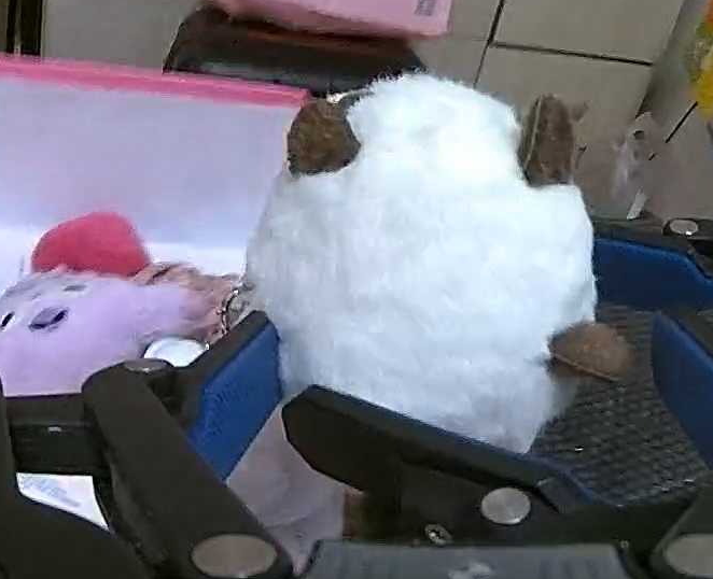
> Is the red tuft seen at x=93, y=245 less than 20 cm from the camera? Answer yes or no.
No
